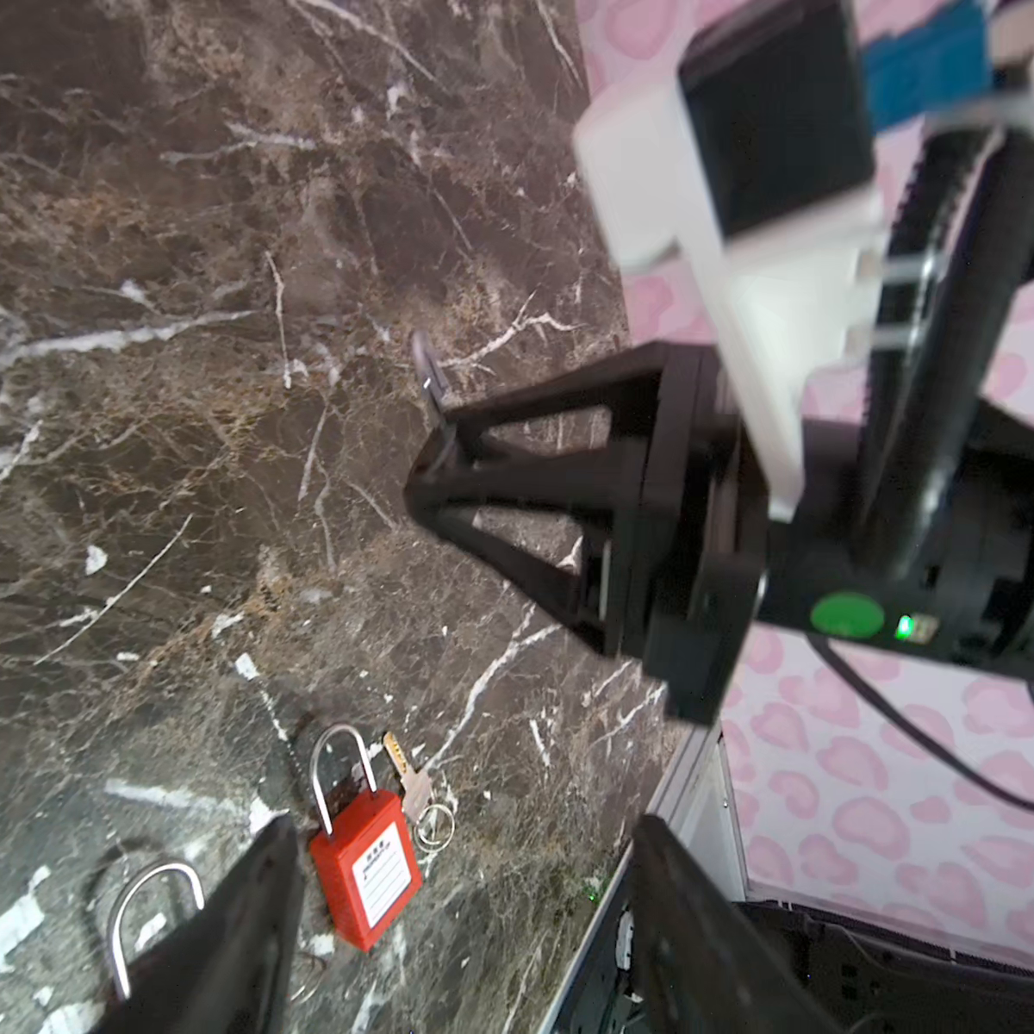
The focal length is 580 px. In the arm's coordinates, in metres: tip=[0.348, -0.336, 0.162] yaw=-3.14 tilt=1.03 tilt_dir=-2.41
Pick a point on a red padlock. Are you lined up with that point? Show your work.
Red padlock: pixel (359, 849)
Spot straight below the gripper: (88, 732)
Gap right in the image ≈ 0.102 m
Gap up in the image ≈ -0.058 m
Image right, in the arm's axes = (cos(yaw), sin(yaw)) = (cos(-3.14), sin(-3.14)) = (-1.000, -0.002)
Image up, in the arm's axes = (-sin(yaw), cos(yaw)) = (0.002, -1.000)
Move = gap right × image right + gap up × image up = 0.102 × (-1.000, -0.002) + (-0.058) × (0.002, -1.000) = (-0.102, 0.058) m
New position = tip + move = (0.348, -0.336) + (-0.102, 0.058) = (0.246, -0.278) m
Length of the move = √((-0.102)² + 0.058²) = 0.117 m
Lined up (within 0.02 m)? 0.117 ≥ 0.02, so no
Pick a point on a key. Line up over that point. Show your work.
Key: pixel (417, 784)
Spot straight below the gripper: (88, 732)
Gap right in the image ≈ 0.155 m
Gap up in the image ≈ -0.048 m
Image right, in the arm's axes = (cos(yaw), sin(yaw)) = (cos(-3.14), sin(-3.14)) = (-1.000, -0.002)
Image up, in the arm's axes = (-sin(yaw), cos(yaw)) = (0.002, -1.000)
Move = gap right × image right + gap up × image up = 0.155 × (-1.000, -0.002) + (-0.048) × (0.002, -1.000) = (-0.155, 0.048) m
New position = tip + move = (0.348, -0.336) + (-0.155, 0.048) = (0.193, -0.288) m
Length of the move = √((-0.155)² + 0.048²) = 0.162 m
Lined up already (within 0.02 m)? 0.162 ≥ 0.02, so no
